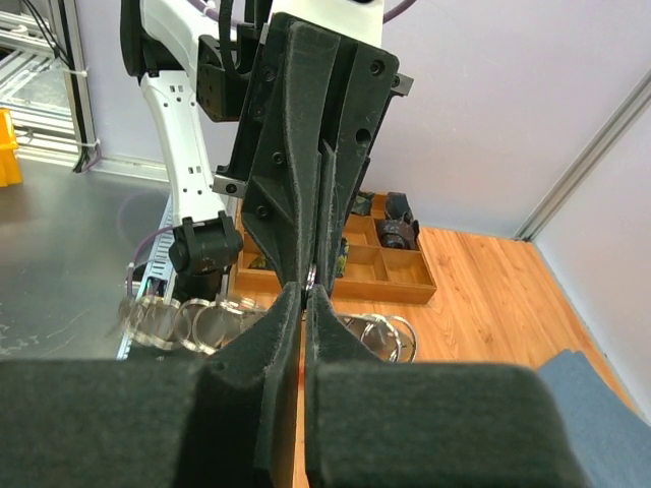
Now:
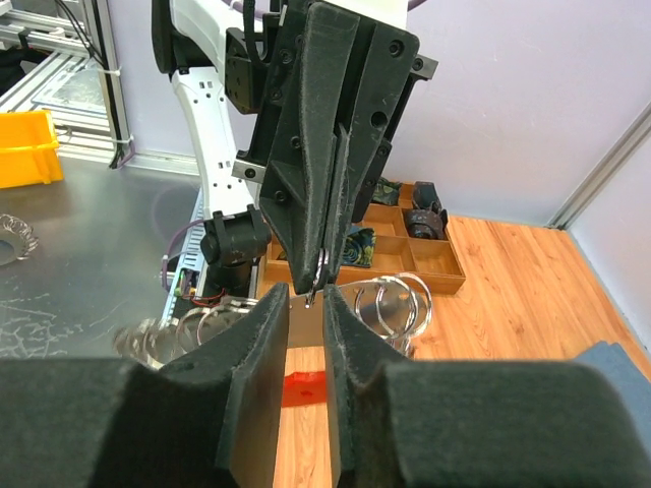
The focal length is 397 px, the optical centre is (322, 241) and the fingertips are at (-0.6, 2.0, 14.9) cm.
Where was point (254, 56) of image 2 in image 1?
[229, 66]
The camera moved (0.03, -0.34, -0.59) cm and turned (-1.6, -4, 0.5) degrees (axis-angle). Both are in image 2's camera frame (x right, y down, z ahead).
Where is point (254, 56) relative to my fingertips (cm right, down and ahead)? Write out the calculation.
Same point in image 1: (229, 66)
Lens distortion: small
Corrected for the turn = (229, 66) rotated by (1.6, 4, -0.5) degrees = (255, 56)
Shift in x = 255 - 254 = 1 px, too small to triangulate
Depth: about 28.7 cm
Right of the camera = (x - centre x) * depth / focal length = (254 - 322) * 28.7 / 397 = -4.9 cm
Down from the camera = (y - centre y) * depth / focal length = (56 - 241) * 28.7 / 397 = -13.4 cm
From the fingertips = (right, down, depth) - fingertips = (-4.9, -13.4, 28.7) - (-0.6, 2.0, 14.9) = (-4.3, -15.4, 13.8) cm
Between the fingers? no
